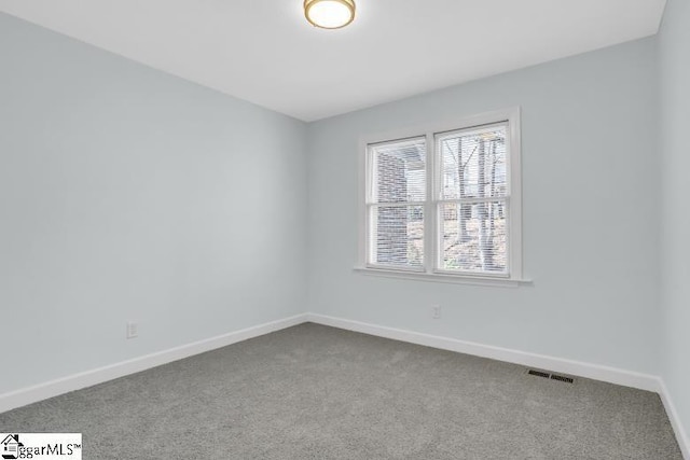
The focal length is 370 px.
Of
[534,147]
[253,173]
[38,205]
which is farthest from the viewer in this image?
[253,173]

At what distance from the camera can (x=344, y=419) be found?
227 cm

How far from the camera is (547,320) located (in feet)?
10.1

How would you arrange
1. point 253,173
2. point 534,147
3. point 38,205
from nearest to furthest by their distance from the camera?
point 38,205
point 534,147
point 253,173

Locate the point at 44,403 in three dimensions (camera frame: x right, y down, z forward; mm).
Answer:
(-1980, 1144, 2463)

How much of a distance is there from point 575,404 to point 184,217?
3399mm

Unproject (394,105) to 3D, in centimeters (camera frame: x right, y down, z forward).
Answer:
(53, -135, 404)

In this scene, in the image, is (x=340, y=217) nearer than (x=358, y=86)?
No

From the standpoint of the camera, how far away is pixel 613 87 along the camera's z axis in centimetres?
282

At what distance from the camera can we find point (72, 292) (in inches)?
107

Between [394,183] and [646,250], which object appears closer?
[646,250]

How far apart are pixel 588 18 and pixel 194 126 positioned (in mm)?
3245

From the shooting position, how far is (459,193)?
11.9ft

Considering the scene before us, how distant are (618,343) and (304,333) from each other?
2.88 meters

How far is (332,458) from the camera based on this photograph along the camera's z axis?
188 cm

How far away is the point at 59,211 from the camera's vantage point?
2.65 metres

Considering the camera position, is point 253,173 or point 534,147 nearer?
point 534,147

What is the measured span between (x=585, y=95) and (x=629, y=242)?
118 centimetres

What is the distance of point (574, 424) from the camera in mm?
2199

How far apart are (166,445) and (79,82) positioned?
2.58m

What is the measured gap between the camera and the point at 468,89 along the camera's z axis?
11.6 feet

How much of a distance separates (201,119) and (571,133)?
10.7 ft

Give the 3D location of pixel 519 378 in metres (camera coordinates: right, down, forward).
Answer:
(1.35, 1.15, 2.89)
